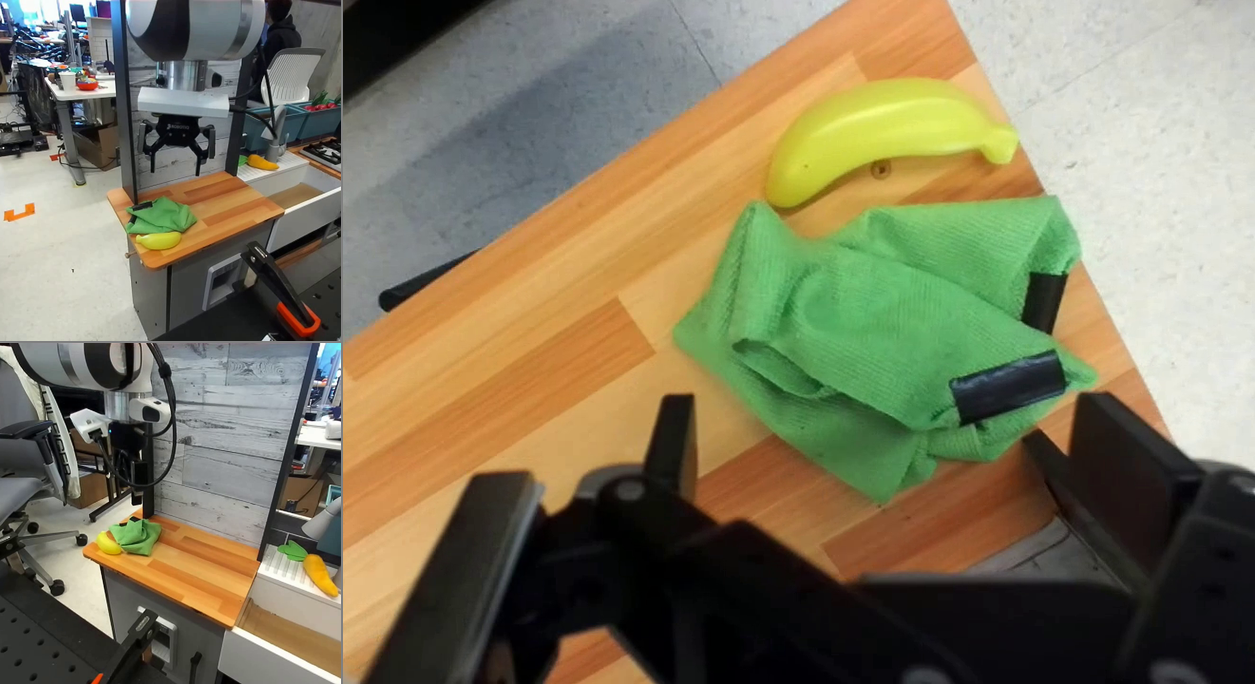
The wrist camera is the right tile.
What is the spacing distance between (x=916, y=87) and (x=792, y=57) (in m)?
0.053

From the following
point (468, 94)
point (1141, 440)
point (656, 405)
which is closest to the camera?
point (1141, 440)

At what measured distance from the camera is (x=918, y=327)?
283 mm

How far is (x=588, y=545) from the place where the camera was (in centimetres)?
10.8

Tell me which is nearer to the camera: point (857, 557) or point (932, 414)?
point (932, 414)

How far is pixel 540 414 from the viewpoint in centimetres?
32.1

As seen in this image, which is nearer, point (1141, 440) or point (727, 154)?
point (1141, 440)

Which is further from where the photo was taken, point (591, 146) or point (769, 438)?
point (591, 146)

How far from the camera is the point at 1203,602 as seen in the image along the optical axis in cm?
8.3

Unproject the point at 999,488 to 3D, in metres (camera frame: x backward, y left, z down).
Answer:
(-0.344, -0.098, 0.072)

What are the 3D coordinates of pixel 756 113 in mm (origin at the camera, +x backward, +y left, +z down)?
(-295, 18, -97)

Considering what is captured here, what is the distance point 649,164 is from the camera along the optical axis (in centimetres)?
29.6

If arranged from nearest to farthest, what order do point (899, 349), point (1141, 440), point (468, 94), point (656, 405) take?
1. point (1141, 440)
2. point (899, 349)
3. point (656, 405)
4. point (468, 94)

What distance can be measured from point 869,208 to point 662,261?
93mm

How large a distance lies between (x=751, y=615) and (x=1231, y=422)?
1.150 meters

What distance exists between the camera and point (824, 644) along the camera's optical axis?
0.073 metres

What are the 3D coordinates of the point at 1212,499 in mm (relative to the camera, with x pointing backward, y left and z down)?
(-114, -66, 25)

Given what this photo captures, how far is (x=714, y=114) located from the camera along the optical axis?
0.294 m

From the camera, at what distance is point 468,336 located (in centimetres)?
30.7

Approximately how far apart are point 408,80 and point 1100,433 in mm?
928

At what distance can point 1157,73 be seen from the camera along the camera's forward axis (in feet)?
2.939

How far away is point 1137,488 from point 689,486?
0.087m

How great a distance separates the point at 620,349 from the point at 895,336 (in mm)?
125
